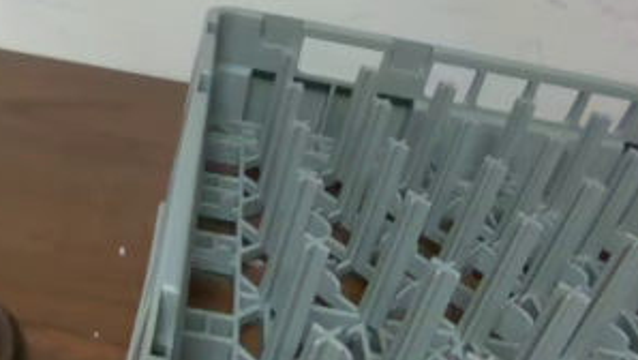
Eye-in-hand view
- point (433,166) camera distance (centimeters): 54
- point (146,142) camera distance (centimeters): 50
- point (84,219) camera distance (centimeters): 40
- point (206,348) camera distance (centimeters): 32
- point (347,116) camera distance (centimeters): 53
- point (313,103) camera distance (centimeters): 54
